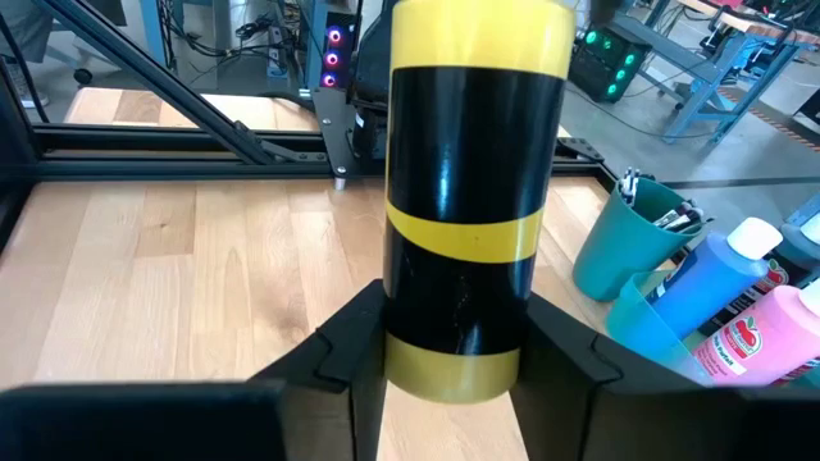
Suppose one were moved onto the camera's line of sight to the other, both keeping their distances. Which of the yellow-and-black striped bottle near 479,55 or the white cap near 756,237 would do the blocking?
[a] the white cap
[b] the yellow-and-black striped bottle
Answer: [b] the yellow-and-black striped bottle
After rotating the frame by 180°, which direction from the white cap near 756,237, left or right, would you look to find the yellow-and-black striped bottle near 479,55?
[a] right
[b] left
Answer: [a] right
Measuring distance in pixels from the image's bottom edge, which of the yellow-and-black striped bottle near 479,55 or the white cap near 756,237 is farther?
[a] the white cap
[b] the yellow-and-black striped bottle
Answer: [b] the yellow-and-black striped bottle
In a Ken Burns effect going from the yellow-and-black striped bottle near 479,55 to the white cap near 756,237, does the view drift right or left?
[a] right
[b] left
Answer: [a] right
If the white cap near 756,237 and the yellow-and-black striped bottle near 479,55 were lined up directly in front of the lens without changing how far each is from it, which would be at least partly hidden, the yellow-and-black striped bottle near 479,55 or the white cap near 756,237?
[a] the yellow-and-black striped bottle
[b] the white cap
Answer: [b] the white cap
